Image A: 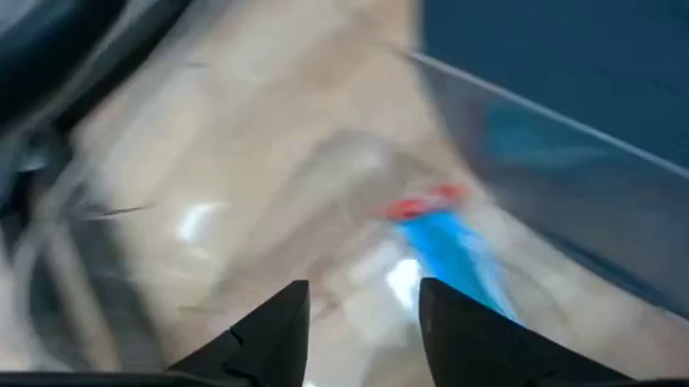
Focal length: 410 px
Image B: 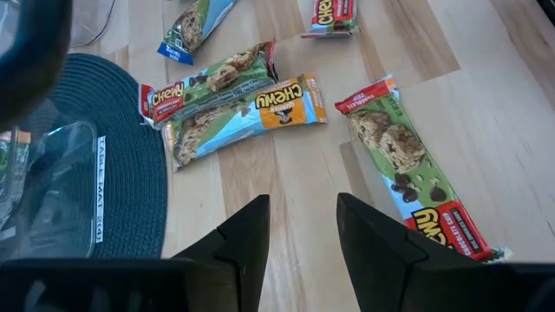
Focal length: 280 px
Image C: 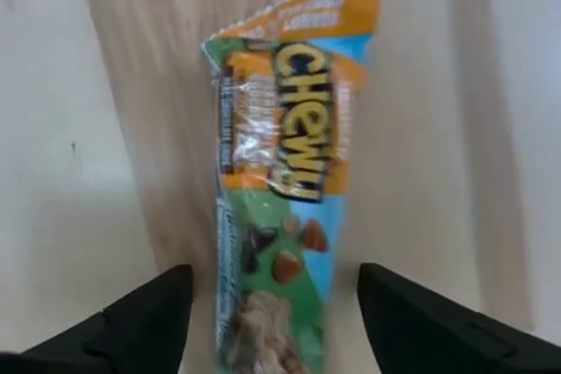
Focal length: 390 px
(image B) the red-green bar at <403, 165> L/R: Right.
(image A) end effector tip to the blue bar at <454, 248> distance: 10.3 cm.
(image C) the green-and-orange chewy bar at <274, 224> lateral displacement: 0.3 cm to the left.
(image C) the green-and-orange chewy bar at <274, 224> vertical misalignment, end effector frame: 2.3 cm up.
